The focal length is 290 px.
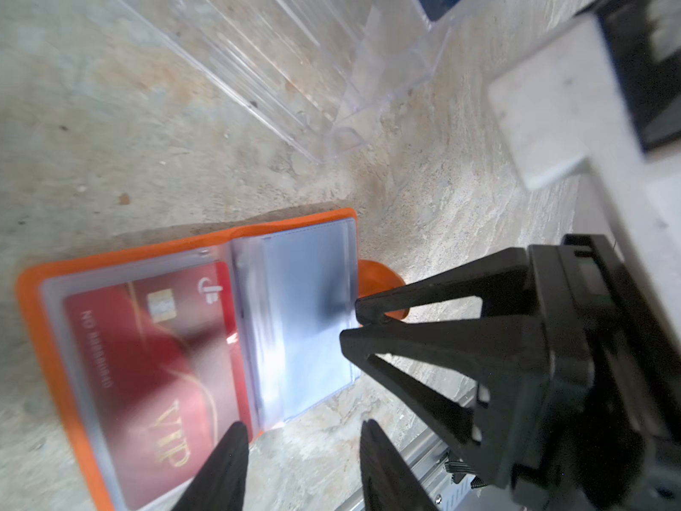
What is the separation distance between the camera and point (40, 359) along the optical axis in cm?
8.0

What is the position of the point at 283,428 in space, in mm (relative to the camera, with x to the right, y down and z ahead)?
(-34, 95, 159)

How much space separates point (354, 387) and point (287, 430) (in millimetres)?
56

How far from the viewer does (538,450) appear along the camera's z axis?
0.103 metres

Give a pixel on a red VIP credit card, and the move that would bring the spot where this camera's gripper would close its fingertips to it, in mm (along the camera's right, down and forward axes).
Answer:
(156,354), offset (-57, -21, 8)

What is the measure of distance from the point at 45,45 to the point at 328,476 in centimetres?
24.8

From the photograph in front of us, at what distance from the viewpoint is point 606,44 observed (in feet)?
0.233

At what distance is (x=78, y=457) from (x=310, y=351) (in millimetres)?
104

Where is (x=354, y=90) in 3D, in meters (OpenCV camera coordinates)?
(0.006, -0.084, 0.164)

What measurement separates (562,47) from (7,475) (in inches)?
7.72

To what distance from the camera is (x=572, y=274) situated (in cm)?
11.9

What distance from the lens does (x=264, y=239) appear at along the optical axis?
0.129 metres

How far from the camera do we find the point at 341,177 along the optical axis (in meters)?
0.166

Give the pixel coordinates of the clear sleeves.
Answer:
(307,310)

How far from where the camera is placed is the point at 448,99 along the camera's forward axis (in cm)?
23.1

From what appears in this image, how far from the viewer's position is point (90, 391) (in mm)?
86

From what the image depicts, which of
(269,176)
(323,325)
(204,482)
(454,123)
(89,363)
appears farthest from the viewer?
(454,123)

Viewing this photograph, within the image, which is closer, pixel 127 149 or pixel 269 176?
pixel 127 149

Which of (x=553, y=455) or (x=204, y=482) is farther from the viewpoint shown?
(x=553, y=455)
